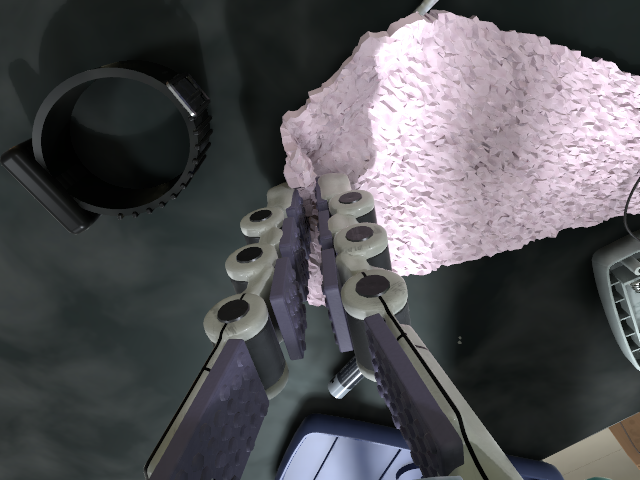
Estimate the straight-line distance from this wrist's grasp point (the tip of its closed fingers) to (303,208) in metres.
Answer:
0.008

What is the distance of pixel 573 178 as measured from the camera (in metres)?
0.160

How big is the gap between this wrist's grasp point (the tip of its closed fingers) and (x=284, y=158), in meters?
0.029

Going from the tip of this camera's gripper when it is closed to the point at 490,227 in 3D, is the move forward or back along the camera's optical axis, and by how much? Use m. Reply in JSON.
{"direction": "forward", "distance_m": 0.020}

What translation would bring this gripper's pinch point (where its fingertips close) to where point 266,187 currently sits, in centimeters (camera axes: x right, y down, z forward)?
(-1.9, -1.5, 1.4)

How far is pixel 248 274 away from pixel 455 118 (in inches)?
3.72

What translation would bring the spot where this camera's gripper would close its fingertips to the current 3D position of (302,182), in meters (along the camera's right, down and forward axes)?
(-0.004, -0.015, -0.001)

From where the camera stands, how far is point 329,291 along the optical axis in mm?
97

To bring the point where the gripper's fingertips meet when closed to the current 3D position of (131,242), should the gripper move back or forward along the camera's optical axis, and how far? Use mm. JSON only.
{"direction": "forward", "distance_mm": 25}

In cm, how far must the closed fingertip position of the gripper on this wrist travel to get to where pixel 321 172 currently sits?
2.2

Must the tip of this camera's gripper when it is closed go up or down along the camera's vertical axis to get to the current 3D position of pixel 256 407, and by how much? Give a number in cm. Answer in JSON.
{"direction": "down", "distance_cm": 4.3}

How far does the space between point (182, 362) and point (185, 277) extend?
0.177 ft

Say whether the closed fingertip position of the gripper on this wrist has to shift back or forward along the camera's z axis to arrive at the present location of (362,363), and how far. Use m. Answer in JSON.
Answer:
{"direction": "back", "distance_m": 0.051}

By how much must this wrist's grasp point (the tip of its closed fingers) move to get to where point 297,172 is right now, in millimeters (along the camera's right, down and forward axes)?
(-5, -18, -4)

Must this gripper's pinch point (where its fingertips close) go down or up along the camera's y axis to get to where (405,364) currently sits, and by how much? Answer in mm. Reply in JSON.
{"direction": "down", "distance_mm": 28}

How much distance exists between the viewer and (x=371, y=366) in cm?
9.6

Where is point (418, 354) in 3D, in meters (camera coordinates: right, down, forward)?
(0.018, 0.021, 0.074)

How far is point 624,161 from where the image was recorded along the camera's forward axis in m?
0.157

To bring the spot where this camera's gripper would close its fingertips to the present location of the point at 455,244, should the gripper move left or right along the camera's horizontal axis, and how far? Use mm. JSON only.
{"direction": "right", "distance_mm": 60}

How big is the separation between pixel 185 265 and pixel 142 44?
88mm
